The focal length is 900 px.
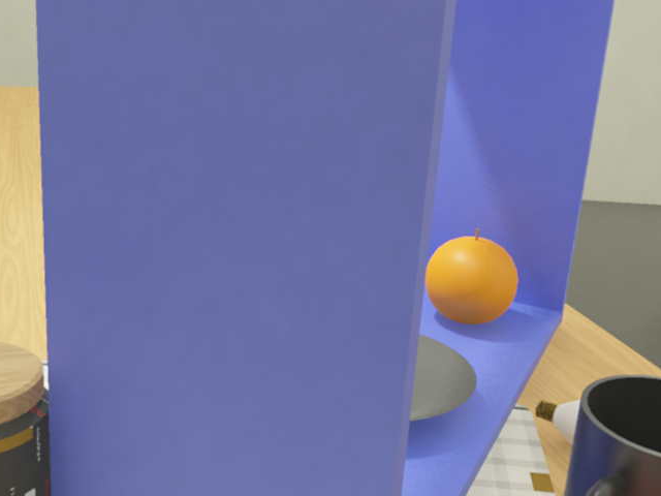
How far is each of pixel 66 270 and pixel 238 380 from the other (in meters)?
0.099

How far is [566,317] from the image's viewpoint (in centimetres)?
83.7

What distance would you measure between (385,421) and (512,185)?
0.465m

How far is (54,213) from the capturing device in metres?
0.420

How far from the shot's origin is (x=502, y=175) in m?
0.801

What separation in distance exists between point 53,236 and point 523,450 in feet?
1.134

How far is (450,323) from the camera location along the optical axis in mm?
768

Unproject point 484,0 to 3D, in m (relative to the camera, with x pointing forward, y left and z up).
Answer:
(0.767, -0.133, 0.212)

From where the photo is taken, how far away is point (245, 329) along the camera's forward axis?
0.393 meters

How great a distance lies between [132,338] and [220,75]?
0.438 feet

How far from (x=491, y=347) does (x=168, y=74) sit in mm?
432

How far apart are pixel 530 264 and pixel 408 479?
331mm

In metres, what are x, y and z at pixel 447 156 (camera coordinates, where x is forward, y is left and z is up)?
(0.818, -0.107, 0.084)

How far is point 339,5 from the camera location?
33.6 centimetres

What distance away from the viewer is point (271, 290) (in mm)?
382

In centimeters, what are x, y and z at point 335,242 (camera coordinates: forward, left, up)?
(36.3, -0.2, 0.2)

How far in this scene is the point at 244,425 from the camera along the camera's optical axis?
0.407 meters

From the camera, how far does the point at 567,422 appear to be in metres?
0.601
